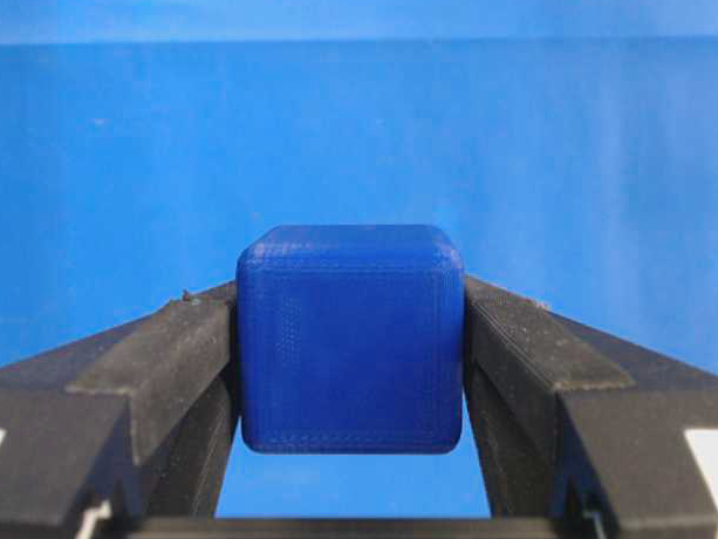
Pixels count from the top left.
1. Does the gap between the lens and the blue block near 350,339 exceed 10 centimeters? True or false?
true
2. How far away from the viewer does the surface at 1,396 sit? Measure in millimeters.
92 millimeters
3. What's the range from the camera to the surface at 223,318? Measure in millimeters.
136 millimeters
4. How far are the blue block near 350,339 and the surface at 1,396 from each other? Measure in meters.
0.062 meters
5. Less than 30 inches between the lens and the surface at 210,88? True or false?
true
